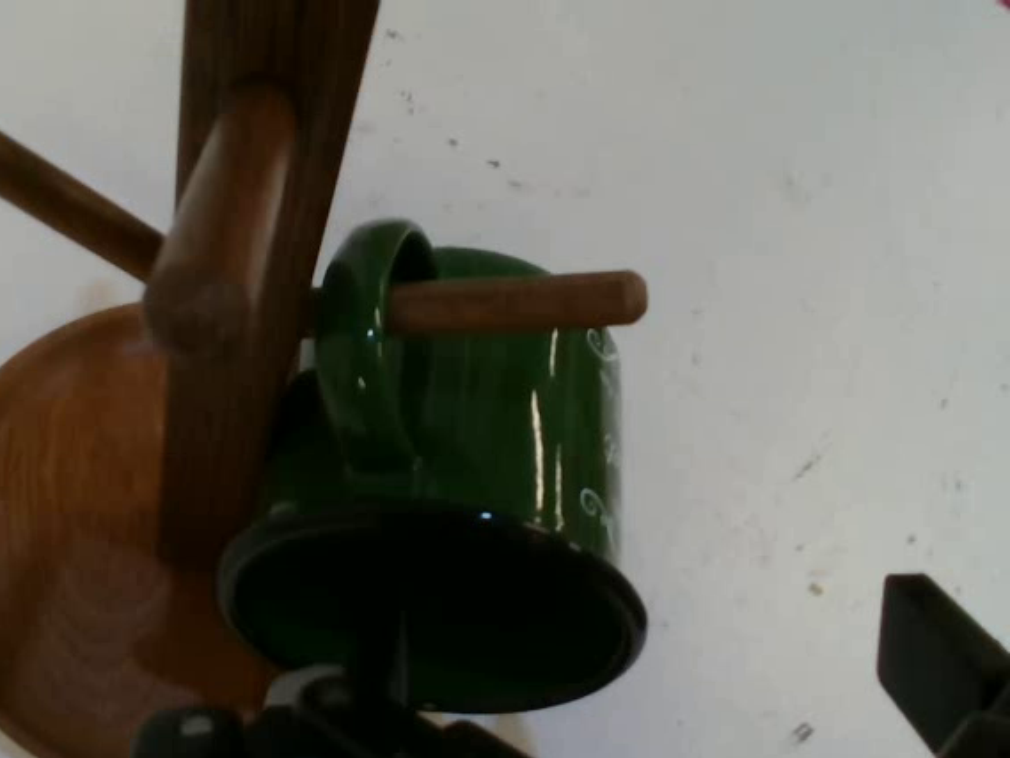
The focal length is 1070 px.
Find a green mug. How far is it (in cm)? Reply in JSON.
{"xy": [444, 474], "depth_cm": 20.6}
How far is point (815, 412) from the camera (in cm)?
40.6
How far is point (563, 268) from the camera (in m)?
0.410
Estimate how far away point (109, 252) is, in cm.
19.6
